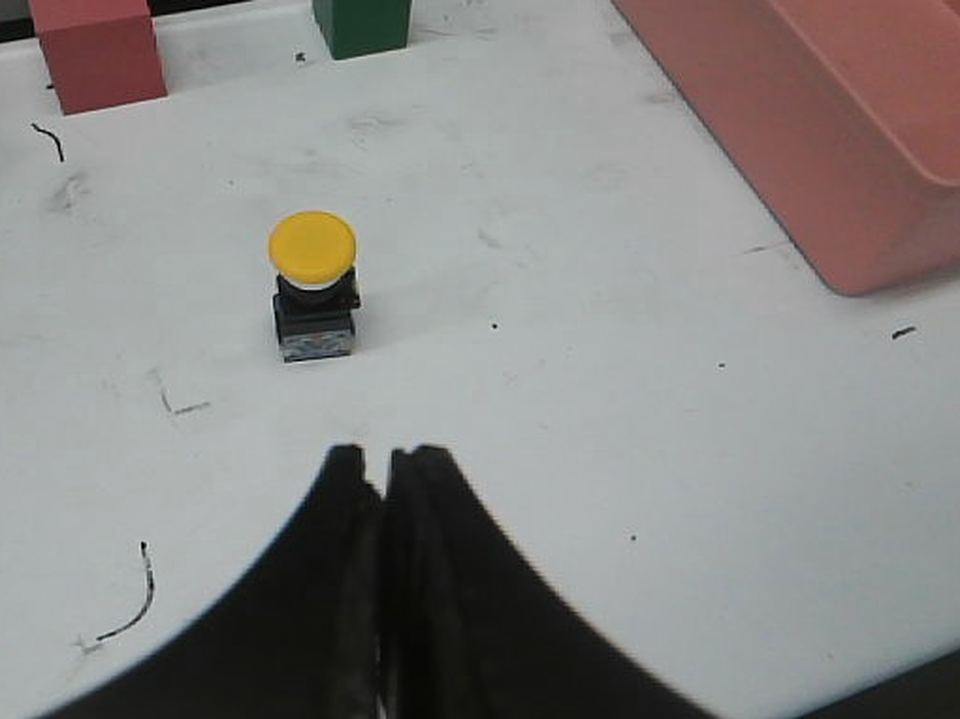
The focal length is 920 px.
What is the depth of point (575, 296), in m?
0.48
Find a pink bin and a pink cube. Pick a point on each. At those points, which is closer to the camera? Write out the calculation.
Pink bin: pixel (821, 23), depth: about 60.5 cm
Pink cube: pixel (93, 25), depth: about 48.5 cm
Comparison: 48.5 < 60.5
Closer: pink cube
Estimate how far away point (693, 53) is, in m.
0.54
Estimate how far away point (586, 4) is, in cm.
60.7
